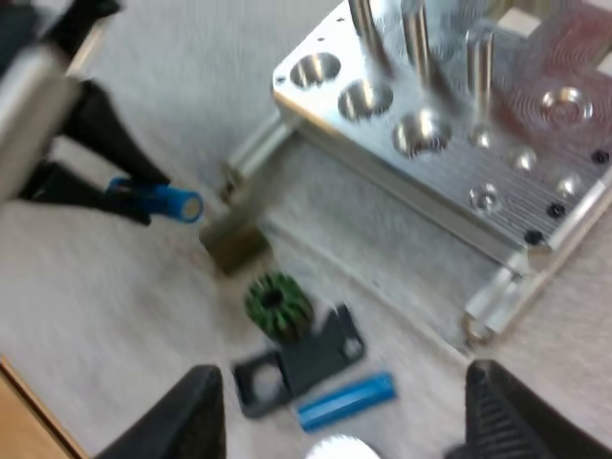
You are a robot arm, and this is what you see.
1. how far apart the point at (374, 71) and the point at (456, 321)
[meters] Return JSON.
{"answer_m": 0.190}
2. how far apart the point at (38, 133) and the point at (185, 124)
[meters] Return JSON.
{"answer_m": 0.305}
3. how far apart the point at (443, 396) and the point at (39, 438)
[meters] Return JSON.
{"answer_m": 0.291}
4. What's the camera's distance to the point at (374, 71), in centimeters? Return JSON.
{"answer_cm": 43.0}
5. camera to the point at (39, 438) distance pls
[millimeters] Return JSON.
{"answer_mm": 427}
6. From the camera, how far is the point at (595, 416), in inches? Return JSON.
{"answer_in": 13.6}
